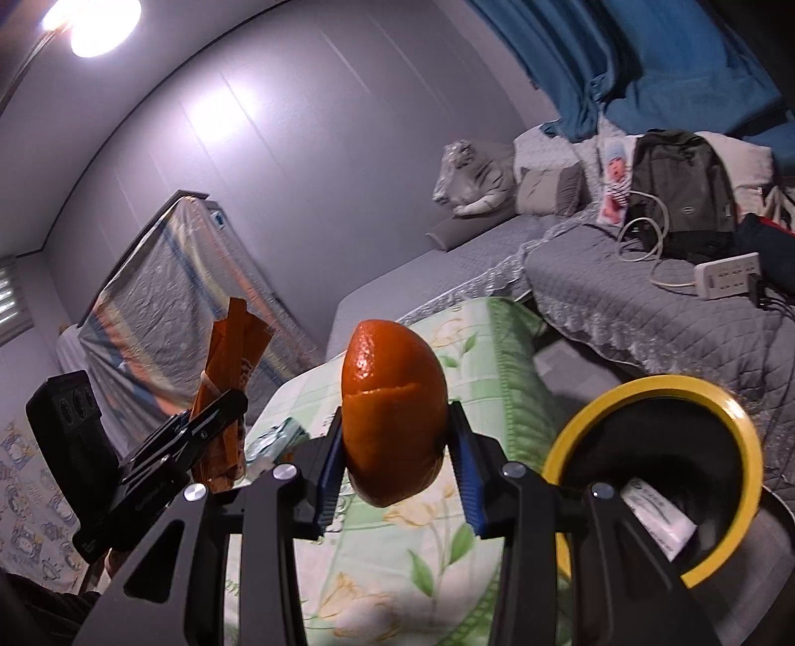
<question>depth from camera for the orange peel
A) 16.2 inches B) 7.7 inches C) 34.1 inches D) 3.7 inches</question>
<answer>D</answer>
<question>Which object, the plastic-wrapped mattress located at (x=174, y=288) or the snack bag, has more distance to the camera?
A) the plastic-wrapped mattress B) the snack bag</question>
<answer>A</answer>
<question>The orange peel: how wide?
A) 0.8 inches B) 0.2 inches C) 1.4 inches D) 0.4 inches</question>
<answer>C</answer>
